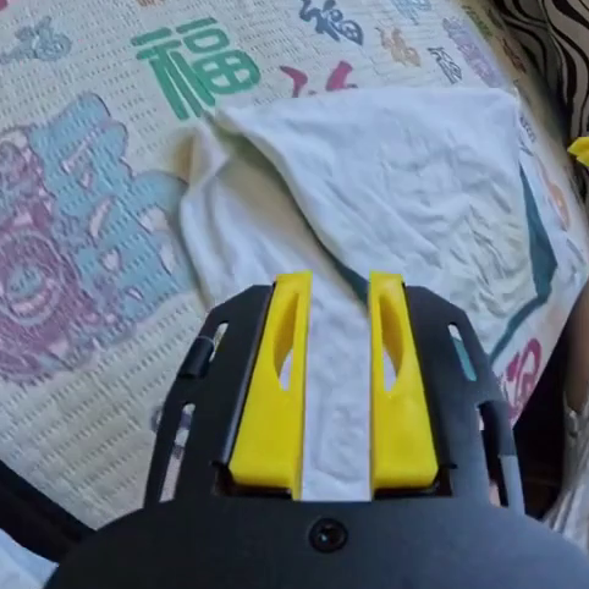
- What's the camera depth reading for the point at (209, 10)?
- Measured from the camera, the point at (209, 10) is 0.248 m away.
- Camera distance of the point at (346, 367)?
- Looking through the camera, the point at (346, 367) is about 0.261 m away.
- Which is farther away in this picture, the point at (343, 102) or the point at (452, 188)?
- Comparing the point at (452, 188) and the point at (343, 102), the more distant object is the point at (452, 188).
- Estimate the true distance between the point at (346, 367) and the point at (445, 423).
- Measured point to point, the point at (346, 367) and the point at (445, 423) are 0.195 m apart.
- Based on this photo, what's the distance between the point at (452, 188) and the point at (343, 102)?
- Straight-line distance, the point at (452, 188) to the point at (343, 102): 0.156 m.
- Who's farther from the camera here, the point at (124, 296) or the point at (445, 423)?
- As for the point at (124, 296) and the point at (445, 423), the farther away is the point at (124, 296).
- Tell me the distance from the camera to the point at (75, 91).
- The scene depth at the point at (75, 91) is 0.198 m.
